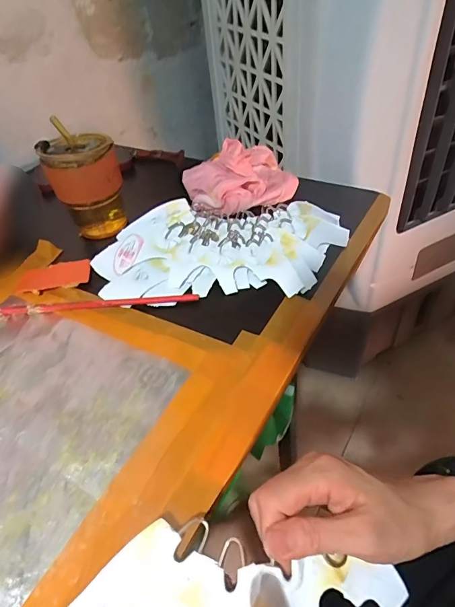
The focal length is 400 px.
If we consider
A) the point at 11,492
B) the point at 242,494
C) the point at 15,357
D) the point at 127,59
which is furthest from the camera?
the point at 242,494

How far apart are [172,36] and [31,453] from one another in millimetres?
786

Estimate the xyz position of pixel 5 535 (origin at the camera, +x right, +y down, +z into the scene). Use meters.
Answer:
(-0.149, 0.156, 0.270)

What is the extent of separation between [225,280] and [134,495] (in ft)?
0.739

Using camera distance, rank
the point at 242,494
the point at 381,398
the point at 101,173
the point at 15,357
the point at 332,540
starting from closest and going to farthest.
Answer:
the point at 332,540
the point at 15,357
the point at 101,173
the point at 242,494
the point at 381,398

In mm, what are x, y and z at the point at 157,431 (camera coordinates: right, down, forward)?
(-56, 102, 321)

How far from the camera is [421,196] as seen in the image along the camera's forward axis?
79.4cm

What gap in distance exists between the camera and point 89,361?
37.4 centimetres

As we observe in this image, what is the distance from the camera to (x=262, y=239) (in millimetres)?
450

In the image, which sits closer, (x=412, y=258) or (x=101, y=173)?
(x=101, y=173)

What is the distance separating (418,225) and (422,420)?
0.557m

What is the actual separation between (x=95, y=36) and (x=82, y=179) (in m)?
0.400

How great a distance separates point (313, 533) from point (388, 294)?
0.703 metres

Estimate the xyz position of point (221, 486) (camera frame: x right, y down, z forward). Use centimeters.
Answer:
(-0.4, 13.0, 28.6)

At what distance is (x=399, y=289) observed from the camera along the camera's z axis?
855mm

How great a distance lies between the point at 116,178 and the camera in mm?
479

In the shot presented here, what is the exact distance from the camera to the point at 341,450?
38.50 inches

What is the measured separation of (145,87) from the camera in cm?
79.7

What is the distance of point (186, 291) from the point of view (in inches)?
17.04

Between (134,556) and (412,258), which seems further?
(412,258)

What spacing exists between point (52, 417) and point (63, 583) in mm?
123

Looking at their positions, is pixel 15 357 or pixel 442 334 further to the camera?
pixel 442 334

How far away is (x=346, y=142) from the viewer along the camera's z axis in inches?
24.38
